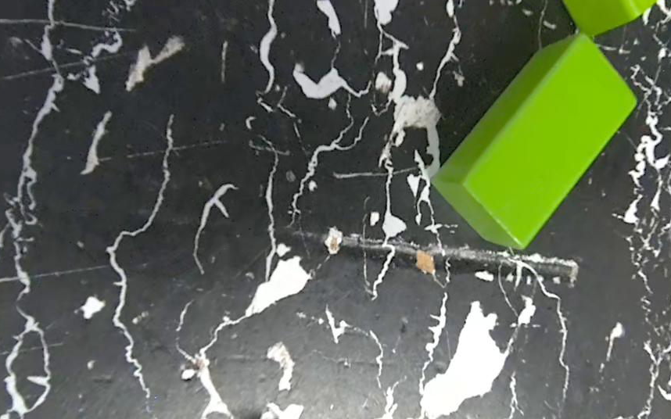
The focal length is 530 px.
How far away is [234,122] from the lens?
169mm

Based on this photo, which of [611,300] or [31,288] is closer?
[31,288]

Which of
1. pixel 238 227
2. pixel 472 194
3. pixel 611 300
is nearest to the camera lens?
pixel 472 194

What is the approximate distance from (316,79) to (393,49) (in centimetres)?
2.7

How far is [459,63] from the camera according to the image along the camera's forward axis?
17.8cm

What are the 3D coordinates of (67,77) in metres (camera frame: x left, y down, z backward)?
(0.074, -0.035, -0.162)

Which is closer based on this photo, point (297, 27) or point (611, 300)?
point (297, 27)

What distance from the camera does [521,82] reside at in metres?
0.167

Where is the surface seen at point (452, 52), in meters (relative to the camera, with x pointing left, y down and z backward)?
(-0.041, -0.050, -0.177)

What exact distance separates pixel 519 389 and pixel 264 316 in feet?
0.320

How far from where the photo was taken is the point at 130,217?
166 mm

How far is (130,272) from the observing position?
0.167 metres

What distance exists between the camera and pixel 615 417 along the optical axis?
0.194m

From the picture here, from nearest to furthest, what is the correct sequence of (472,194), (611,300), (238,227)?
(472,194) → (238,227) → (611,300)

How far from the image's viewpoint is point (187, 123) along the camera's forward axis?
16.7 centimetres

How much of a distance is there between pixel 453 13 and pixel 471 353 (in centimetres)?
11.2

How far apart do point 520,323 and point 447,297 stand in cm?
3.1

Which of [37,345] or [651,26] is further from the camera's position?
[651,26]

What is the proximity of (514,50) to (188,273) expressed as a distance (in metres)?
0.130

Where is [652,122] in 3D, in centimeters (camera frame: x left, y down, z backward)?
(-12.3, -3.2, -19.0)

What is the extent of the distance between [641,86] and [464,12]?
0.075m

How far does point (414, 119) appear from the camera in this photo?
6.96 inches

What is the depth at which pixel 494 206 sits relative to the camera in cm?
15.0
